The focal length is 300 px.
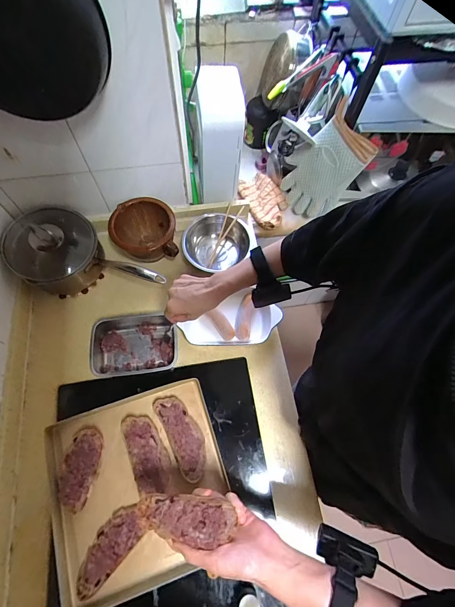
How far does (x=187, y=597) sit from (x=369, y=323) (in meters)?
0.579

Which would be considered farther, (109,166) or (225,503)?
(109,166)

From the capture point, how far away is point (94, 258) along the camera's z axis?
2.229 feet

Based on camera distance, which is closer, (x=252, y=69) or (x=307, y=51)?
(x=307, y=51)

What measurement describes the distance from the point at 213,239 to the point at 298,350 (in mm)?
846

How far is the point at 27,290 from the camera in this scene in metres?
0.685

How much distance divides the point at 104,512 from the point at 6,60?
70.2cm

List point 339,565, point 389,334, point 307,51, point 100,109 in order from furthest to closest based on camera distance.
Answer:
point 307,51 → point 100,109 → point 339,565 → point 389,334

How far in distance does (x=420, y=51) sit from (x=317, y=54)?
0.753 ft

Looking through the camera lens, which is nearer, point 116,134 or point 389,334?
point 389,334

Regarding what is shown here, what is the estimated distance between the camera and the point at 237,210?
81.3 centimetres

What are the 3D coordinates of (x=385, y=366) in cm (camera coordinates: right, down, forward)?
(15.9, 6.3, 30.5)

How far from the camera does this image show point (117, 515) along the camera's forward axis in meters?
0.491

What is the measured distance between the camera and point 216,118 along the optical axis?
23.52 inches

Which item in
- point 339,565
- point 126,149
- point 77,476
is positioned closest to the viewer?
point 339,565

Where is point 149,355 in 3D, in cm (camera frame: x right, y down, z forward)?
(-17.6, 11.7, 68.7)

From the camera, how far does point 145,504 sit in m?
0.404

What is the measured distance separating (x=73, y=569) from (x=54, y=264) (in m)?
0.567

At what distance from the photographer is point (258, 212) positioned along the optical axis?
0.914m

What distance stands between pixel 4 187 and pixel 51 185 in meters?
0.091

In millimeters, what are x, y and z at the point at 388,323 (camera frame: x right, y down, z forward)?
(169, 20, 319)

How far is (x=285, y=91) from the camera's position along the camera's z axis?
30.77 inches

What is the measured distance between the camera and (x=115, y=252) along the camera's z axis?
0.782 m
